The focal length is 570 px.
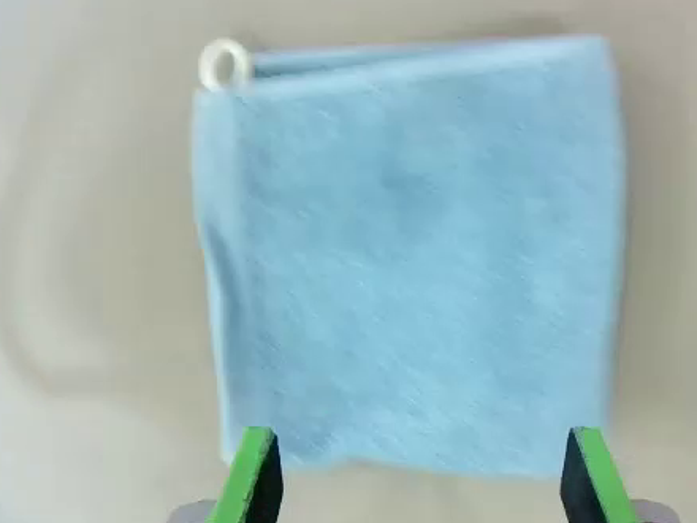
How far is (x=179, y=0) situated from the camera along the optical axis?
260 millimetres

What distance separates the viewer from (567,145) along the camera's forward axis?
202mm

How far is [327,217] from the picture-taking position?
0.25 m

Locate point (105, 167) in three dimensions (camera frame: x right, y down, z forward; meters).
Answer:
(-0.136, -0.053, 0.299)

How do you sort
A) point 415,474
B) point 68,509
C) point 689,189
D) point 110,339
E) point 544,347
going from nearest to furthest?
point 689,189
point 544,347
point 415,474
point 110,339
point 68,509

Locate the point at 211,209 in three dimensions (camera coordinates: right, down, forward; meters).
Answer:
(-0.061, -0.023, 0.253)

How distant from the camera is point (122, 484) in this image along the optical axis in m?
0.36

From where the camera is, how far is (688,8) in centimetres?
18.3

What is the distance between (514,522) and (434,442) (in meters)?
0.07

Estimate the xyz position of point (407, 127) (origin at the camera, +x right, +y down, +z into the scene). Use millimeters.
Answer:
(23, -54, 227)

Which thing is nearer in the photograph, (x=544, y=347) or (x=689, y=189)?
(x=689, y=189)

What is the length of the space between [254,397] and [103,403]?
139 millimetres

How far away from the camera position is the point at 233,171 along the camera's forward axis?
0.25m

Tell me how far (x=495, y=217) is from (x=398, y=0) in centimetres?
10.0

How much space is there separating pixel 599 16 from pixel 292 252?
16.3 cm

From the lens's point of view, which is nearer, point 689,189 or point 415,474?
point 689,189

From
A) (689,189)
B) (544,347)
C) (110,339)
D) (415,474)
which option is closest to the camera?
(689,189)

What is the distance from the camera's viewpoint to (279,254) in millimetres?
254

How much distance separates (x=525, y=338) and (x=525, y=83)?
103mm

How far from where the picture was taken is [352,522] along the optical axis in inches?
11.72

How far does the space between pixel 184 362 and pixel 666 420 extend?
0.25 metres

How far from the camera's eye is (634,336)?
0.723 ft
